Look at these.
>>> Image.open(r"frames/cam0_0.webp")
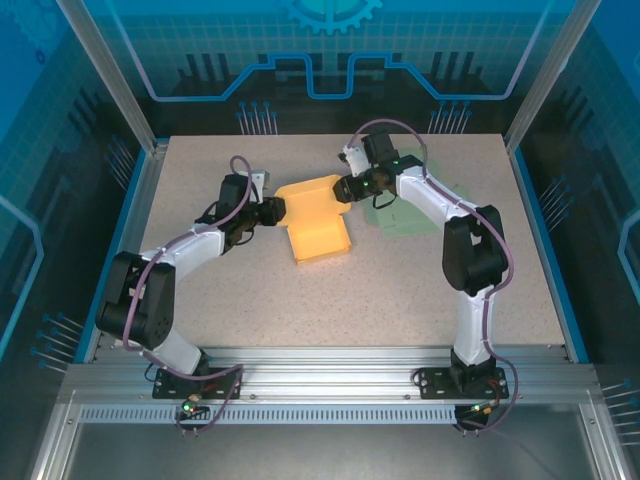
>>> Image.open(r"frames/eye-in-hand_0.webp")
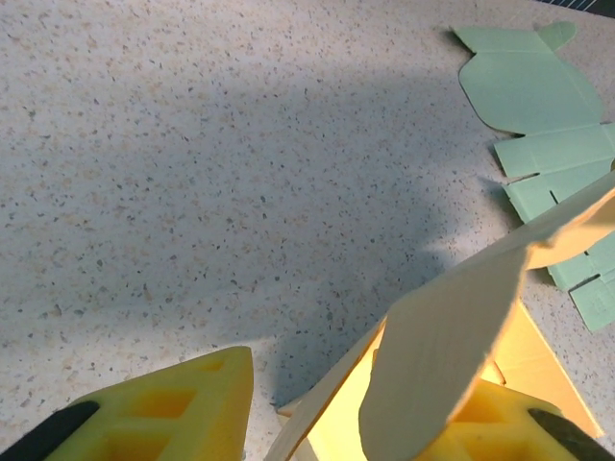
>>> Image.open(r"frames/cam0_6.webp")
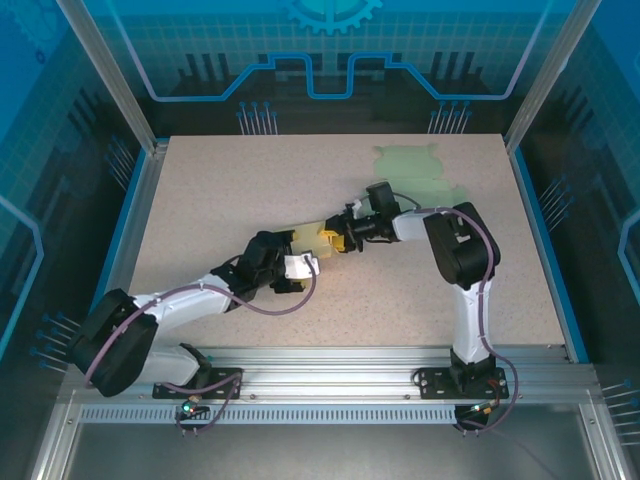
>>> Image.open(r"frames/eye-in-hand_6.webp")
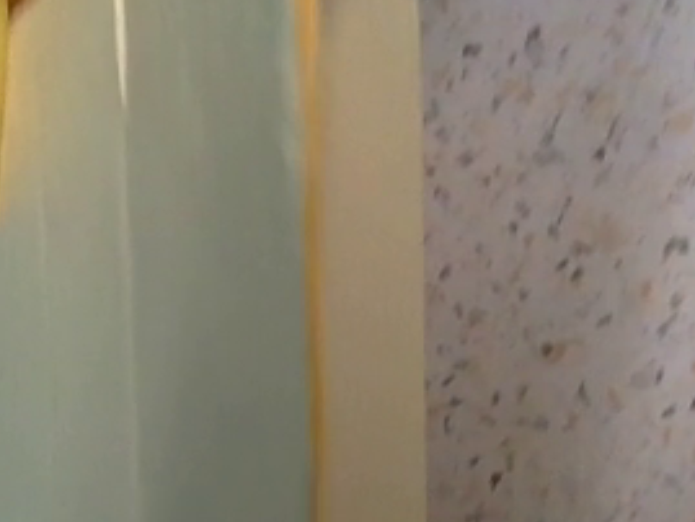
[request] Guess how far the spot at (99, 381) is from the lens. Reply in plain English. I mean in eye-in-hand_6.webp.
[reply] Along the camera's viewing axis, the spot at (99, 381) is 10 centimetres out.
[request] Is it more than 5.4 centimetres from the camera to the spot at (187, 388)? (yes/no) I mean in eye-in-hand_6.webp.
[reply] yes
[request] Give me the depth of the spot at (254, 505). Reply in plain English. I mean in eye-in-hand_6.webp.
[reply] The distance from the camera to the spot at (254, 505) is 8 centimetres.
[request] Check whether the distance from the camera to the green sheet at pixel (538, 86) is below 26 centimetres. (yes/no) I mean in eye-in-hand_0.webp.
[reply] no
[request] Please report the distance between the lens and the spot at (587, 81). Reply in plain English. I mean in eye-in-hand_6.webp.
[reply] The distance from the camera to the spot at (587, 81) is 17 centimetres.
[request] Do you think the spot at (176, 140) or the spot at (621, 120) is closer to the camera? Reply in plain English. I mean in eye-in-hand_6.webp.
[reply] Of the spot at (176, 140) and the spot at (621, 120), the shallower in depth is the spot at (176, 140).
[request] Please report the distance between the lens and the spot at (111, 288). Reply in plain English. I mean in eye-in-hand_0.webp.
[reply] The spot at (111, 288) appears at a camera distance of 19 centimetres.
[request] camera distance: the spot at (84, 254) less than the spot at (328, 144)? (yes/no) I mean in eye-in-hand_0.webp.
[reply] yes
